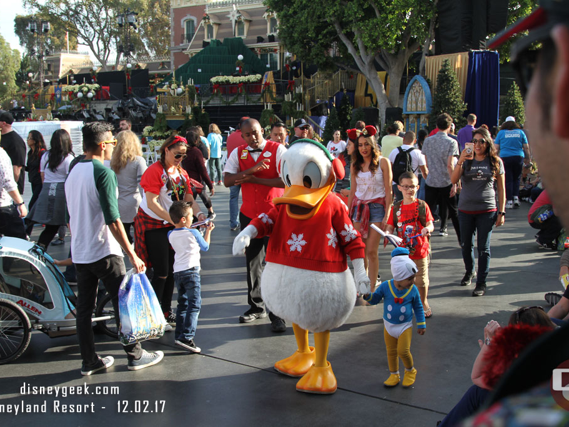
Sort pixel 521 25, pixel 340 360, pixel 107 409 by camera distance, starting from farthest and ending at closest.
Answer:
pixel 340 360, pixel 107 409, pixel 521 25

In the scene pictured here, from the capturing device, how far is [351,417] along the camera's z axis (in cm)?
366

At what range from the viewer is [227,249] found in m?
8.38

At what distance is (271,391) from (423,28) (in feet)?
62.4

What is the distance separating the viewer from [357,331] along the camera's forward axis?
5.16 metres

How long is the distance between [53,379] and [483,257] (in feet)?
14.9

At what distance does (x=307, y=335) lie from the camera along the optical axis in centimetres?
437

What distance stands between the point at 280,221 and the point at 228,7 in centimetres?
4733

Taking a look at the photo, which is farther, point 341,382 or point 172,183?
point 172,183

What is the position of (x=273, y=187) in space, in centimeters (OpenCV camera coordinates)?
(-11, -26, 538)

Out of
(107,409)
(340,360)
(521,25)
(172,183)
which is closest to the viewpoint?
(521,25)

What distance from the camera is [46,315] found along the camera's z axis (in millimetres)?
4749

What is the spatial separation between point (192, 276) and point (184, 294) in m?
0.32

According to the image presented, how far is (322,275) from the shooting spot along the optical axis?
3.90 meters

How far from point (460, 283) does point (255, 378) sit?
10.7 feet

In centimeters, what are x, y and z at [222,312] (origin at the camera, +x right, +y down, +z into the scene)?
(-66, 106, 576)

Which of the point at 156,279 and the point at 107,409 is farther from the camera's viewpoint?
the point at 156,279

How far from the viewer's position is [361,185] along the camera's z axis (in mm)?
5916

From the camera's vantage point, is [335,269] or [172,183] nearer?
[335,269]

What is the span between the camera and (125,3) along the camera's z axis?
53.8m

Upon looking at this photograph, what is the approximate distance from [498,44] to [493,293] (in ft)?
18.5

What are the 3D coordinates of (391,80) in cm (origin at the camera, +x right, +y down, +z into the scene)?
(463, -574, 2315)

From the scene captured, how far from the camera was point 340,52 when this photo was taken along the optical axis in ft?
80.6
